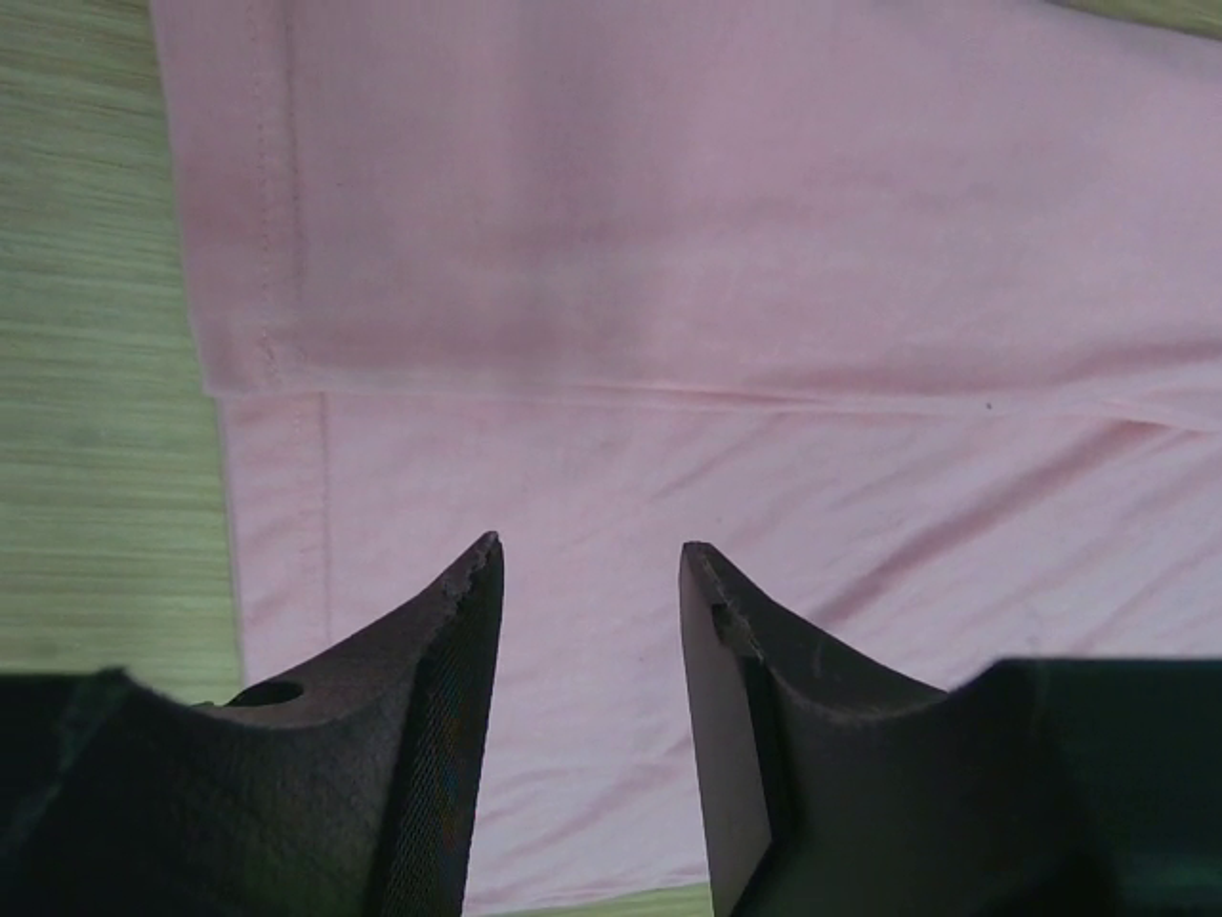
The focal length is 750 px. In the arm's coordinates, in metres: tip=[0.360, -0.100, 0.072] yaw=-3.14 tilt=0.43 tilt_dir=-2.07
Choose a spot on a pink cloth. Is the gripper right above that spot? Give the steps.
Pink cloth: at (829, 291)
Spot straight below the gripper: (552, 432)
Error right in the picture ≈ 0.071 m
Error up in the picture ≈ 0.034 m
Picture right, in the arm's axes = (cos(yaw), sin(yaw)) = (cos(-3.14), sin(-3.14)) = (-1.000, -0.002)
Picture up, in the arm's axes = (-sin(yaw), cos(yaw)) = (0.002, -1.000)
Move = error right × picture right + error up × picture up = 0.071 × (-1.000, -0.002) + 0.034 × (0.002, -1.000) = (-0.071, -0.034) m
Target = tip + move = (0.360, -0.100) + (-0.071, -0.034) = (0.289, -0.134) m
Distance to move = √((-0.071)² + (-0.034)²) = 0.079 m
Lined up (within 0.02 m)? 0.079 ≥ 0.02, so no
